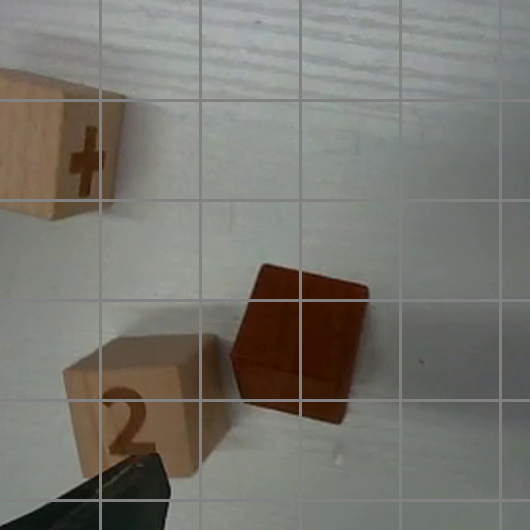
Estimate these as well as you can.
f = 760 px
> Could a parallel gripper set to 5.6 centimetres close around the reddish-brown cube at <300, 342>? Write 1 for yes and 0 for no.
1
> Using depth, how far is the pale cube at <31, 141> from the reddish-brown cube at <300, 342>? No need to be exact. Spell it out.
Eight centimetres
